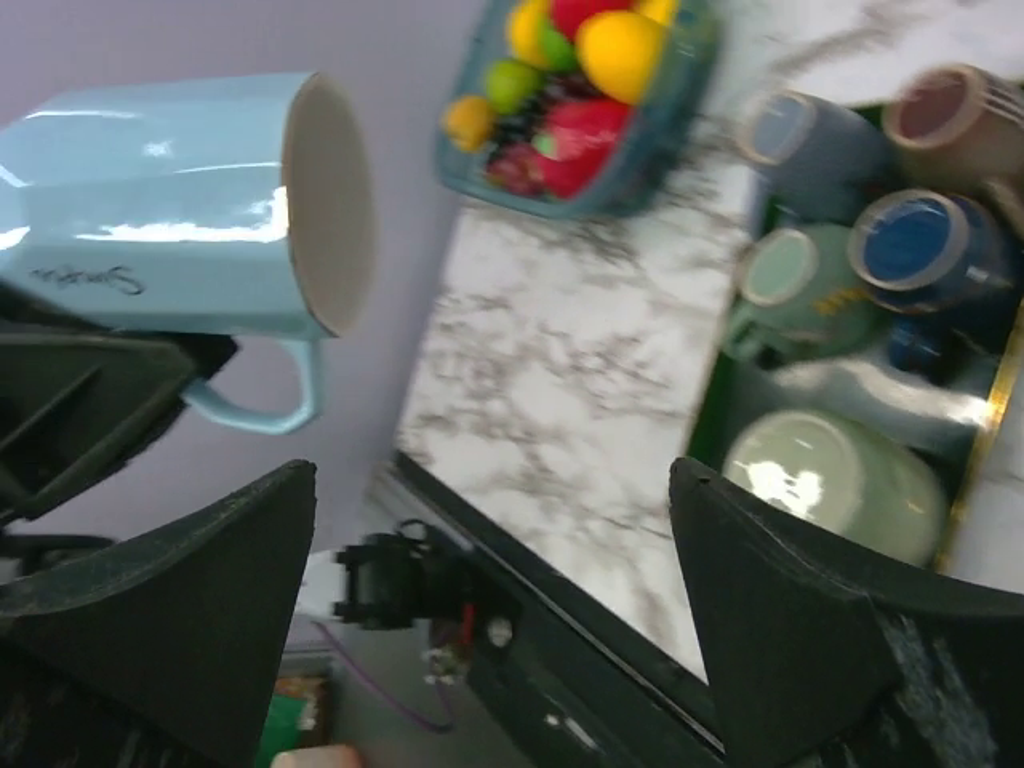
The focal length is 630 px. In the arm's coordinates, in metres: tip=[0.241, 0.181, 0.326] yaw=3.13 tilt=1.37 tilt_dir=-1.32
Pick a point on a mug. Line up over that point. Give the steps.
Mug: pixel (176, 200)
Where the gripper would land: (967, 551)
Error right in the image ≈ -0.045 m
Error up in the image ≈ 0.071 m
Image right, in the arm's axes = (cos(yaw), sin(yaw)) = (cos(3.13), sin(3.13)) = (-1.000, 0.012)
Image up, in the arm's axes = (-sin(yaw), cos(yaw)) = (-0.012, -1.000)
Move = error right * image right + error up * image up = -0.045 * (-1.000, 0.012) + 0.071 * (-0.012, -1.000) = (0.044, -0.072) m
Target = tip + move = (0.241, 0.181) + (0.044, -0.072) = (0.285, 0.109) m
Length of the move = sqrt(0.044^2 + (-0.072)^2) = 0.084 m
Already lined up (within 0.02 m)? 0.084 >= 0.02, so no
